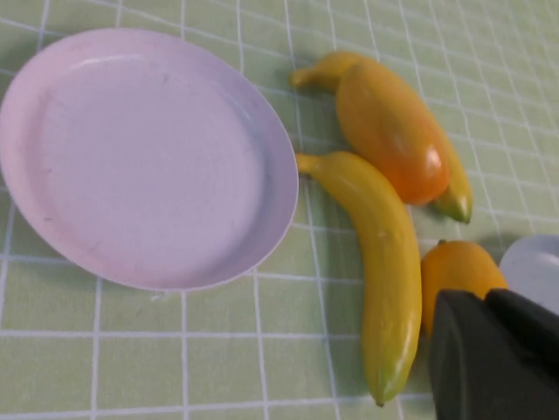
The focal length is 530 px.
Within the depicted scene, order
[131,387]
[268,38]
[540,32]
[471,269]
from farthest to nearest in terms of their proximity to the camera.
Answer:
[540,32]
[268,38]
[471,269]
[131,387]

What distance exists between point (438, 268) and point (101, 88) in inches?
10.32

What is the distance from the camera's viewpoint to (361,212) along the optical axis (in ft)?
1.222

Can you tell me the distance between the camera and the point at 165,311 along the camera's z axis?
309 millimetres

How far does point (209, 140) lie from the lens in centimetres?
37.2

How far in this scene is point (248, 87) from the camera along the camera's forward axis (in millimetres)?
389

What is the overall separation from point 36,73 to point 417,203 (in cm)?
27.9

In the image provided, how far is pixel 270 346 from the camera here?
32.9cm

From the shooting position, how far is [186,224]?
0.336m

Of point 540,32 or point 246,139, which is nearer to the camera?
point 246,139

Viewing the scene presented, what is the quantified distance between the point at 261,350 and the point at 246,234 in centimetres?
7.6

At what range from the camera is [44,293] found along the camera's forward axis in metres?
0.285

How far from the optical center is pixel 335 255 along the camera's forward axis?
38.1cm

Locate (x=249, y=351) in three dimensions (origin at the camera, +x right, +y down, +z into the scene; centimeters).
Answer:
(-1.6, 8.1, 32.1)

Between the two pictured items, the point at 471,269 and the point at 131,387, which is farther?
the point at 471,269

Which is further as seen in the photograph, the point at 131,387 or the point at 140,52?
the point at 140,52

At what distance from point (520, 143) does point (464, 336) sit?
0.524 meters

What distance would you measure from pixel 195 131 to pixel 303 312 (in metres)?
0.146

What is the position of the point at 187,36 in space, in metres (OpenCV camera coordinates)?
(-0.069, -0.140, 0.411)

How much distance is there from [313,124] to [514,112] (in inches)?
10.72

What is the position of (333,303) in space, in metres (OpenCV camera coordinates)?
(0.039, 0.059, 0.363)

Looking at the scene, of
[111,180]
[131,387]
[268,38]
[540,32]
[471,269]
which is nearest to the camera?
[131,387]

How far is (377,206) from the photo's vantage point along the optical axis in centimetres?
36.7
